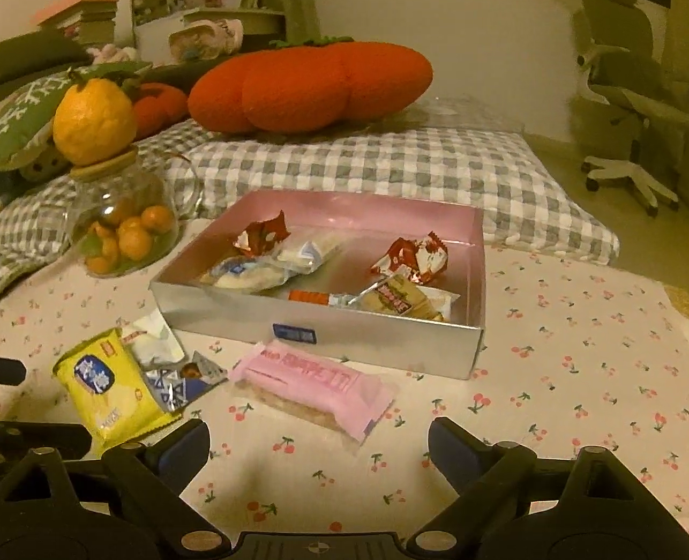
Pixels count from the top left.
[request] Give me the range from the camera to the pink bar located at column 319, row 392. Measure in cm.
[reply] 21.5
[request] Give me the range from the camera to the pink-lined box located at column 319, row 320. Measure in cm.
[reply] 26.0
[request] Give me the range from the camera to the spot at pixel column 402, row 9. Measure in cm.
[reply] 176.7
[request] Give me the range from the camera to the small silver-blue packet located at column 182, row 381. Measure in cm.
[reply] 23.9
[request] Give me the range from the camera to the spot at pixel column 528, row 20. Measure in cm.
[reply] 159.1
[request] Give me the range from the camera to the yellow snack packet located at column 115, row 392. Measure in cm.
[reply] 22.2
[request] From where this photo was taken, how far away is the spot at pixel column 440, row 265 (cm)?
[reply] 33.7
